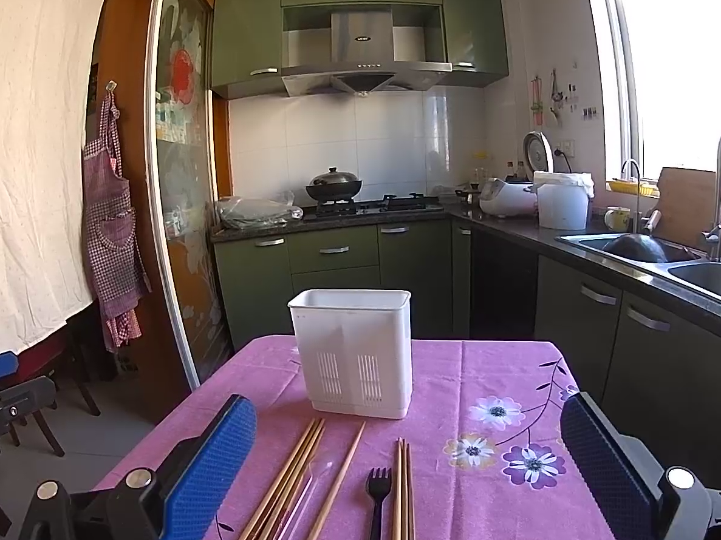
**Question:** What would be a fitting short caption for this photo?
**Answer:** Utensils and holder on kitchen table

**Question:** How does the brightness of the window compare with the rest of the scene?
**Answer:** The window at the upper right is overexposed to nearly pure white, while the rest of the room is much darker.

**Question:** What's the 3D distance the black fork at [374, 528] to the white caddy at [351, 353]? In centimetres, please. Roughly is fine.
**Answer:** Around 21 cm

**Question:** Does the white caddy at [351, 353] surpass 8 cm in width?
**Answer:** Yes

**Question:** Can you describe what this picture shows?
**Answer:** Between two blue-padded gripper fingers, a white plastic container stands behind chopsticks and a black fork on a pink floral tablecloth, in a kitchen with green cabinets, a stove and a sink.

